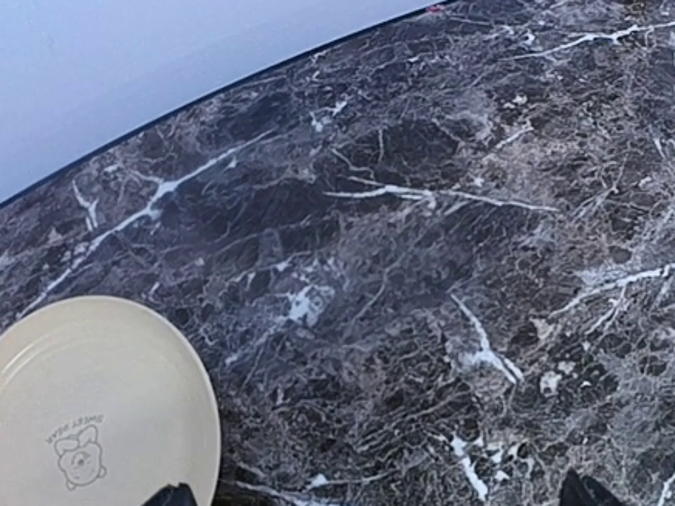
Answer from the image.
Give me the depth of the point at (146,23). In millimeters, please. Around 416 millimeters.
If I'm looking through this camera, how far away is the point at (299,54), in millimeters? Around 517 millimeters.
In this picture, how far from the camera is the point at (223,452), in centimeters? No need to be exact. It's 29 centimeters away.
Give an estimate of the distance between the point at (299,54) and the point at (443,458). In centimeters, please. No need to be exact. About 41 centimeters apart.
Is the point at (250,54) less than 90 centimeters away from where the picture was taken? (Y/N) Y.
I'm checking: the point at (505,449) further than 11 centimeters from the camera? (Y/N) Y.
